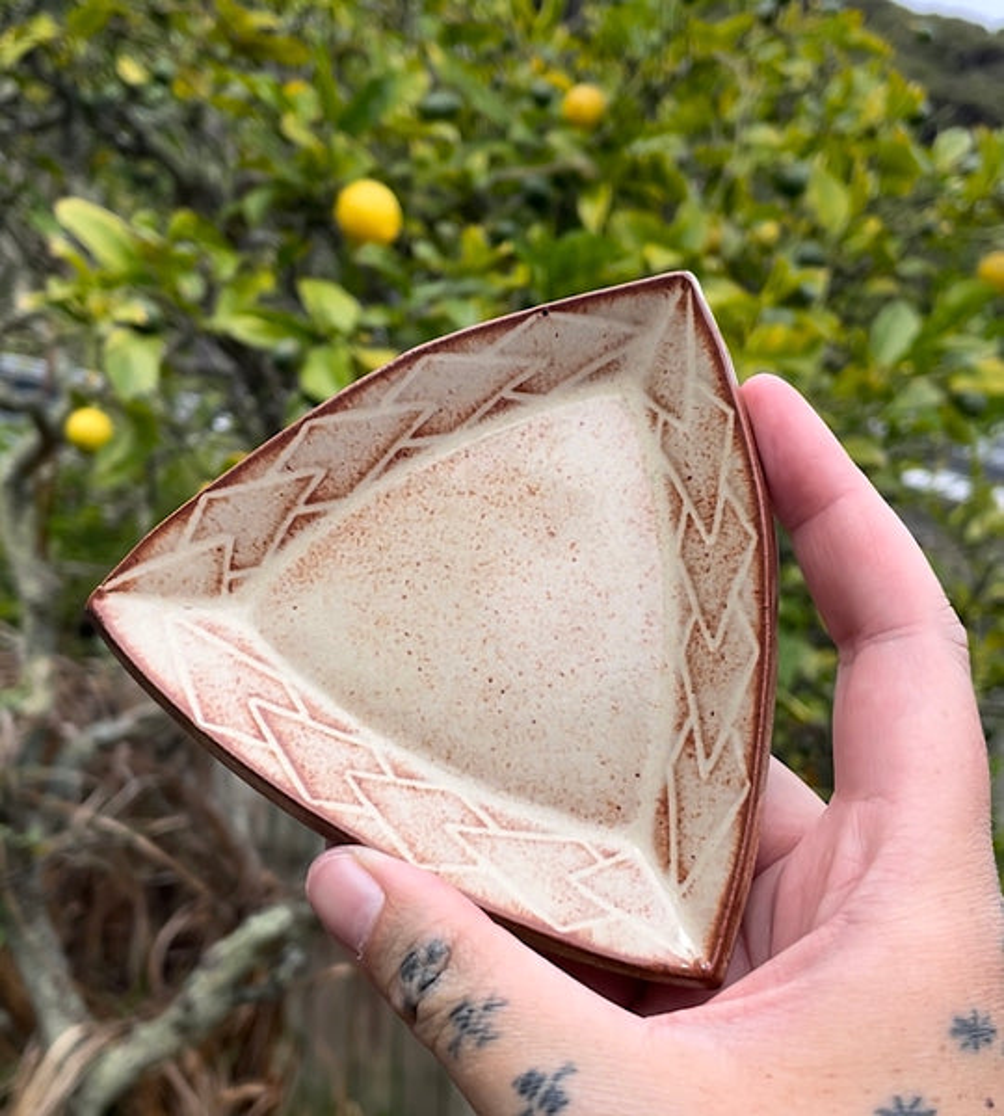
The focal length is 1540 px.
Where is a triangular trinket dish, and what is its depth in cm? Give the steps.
Location: (497, 625)
Edges: (263, 447), (753, 821)
Size in the image = √((753 - 263)² + (821 - 447)²) = 616 px
Physical size ≈ 10.3 cm
Distance from the camera = focal length × physical size / size in the image = 1540 × 10.3 / 616 = 25.8 cm
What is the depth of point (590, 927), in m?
0.24
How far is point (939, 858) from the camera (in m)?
0.22
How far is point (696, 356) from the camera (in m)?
0.26
